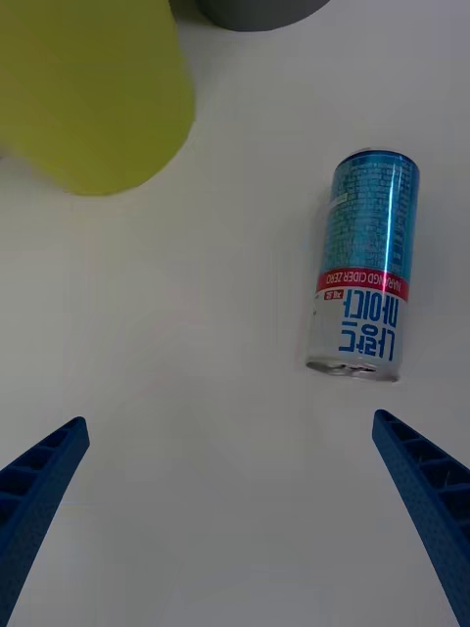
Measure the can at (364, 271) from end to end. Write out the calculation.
Real size ≈ 13.3 cm
Edges: (352, 375), (380, 150)
Size in the image = sqrt((380 - 352)^2 + (375 - 150)^2) = 227 px
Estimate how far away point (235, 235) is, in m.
0.29
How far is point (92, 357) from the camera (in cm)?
29.0
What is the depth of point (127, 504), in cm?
24.9
